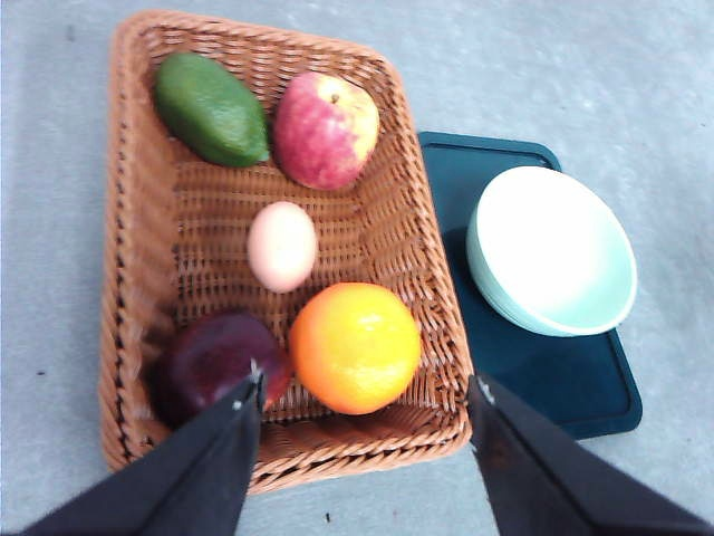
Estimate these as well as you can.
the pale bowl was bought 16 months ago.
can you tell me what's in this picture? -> a brown wicker basket holds an avocado, a red and yellow apple, an egg, an orange and a dark purple fruit, next to a pale bowl on a dark teal tray.
Depth of the basket near column 140, row 223 from the viewer (mm)? Reply in plain English. -> Looks like 278 mm.
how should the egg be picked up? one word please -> gently
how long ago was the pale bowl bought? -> it was bought 16 months ago.
Which is nearer to the camera, would you say: the bowl near column 552, row 251 or the orange near column 355, row 347? Reply in plain English. -> Pretty sure it's the orange.
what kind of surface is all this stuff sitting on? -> a speckled grey surface
Is the green fruit near column 210, row 109 less than 700 mm from the camera? Return a boolean. -> true
